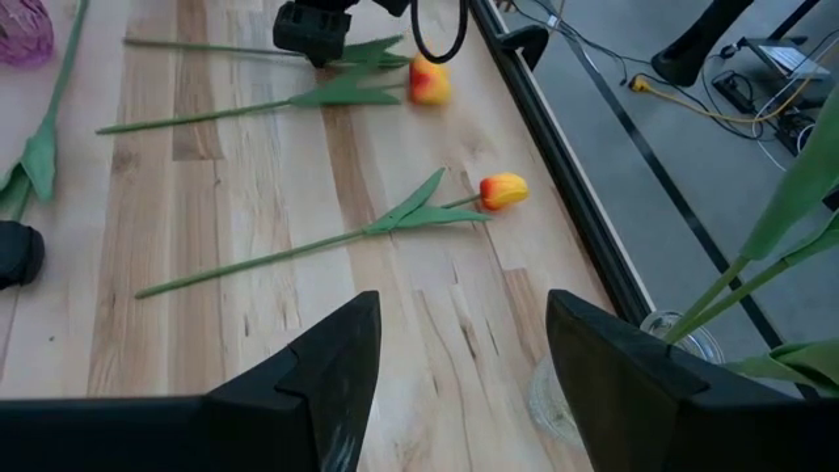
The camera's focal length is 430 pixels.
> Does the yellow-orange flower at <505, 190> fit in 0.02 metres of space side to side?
Nope
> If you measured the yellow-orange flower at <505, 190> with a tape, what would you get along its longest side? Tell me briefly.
0.045 metres end to end.
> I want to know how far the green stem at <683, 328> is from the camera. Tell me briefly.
About 0.218 metres from the camera.
